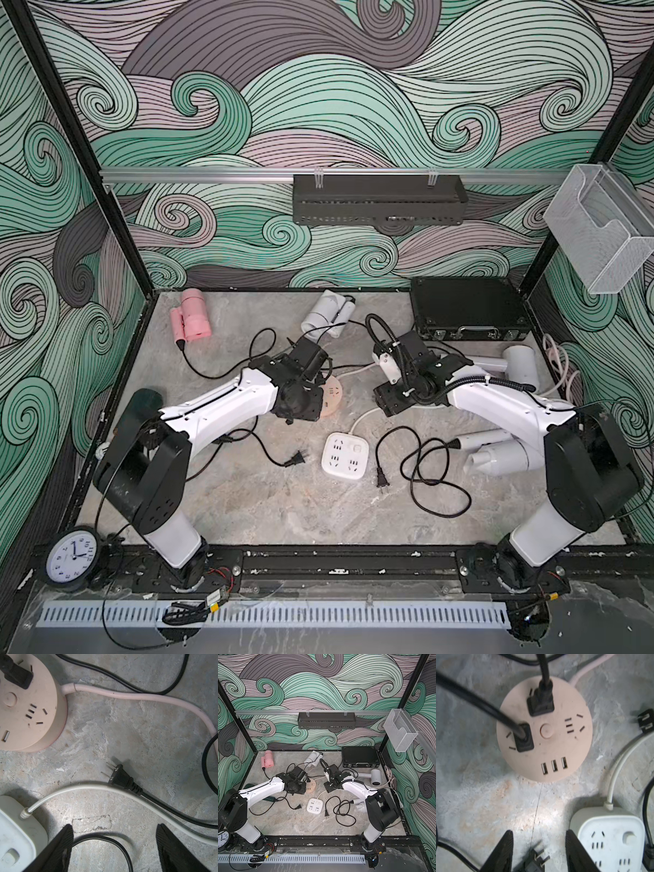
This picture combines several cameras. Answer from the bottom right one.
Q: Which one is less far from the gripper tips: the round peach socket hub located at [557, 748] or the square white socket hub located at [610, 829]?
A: Looking at the round peach socket hub located at [557, 748] and the square white socket hub located at [610, 829], the one closer to the robot's fingers is the round peach socket hub.
